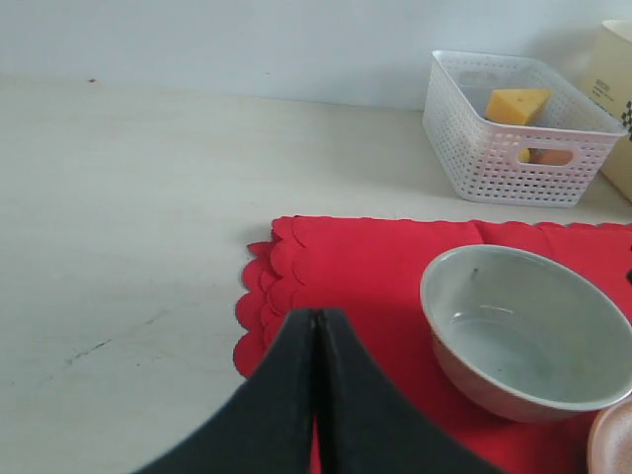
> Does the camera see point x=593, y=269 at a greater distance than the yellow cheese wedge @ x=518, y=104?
no
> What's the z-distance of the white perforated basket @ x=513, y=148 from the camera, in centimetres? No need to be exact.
about 46 centimetres
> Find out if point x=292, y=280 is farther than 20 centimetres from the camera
yes
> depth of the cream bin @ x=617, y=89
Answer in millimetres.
about 542 millimetres
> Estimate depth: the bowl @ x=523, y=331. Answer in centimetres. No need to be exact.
about 35 centimetres
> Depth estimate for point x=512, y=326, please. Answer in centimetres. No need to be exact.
about 35 centimetres
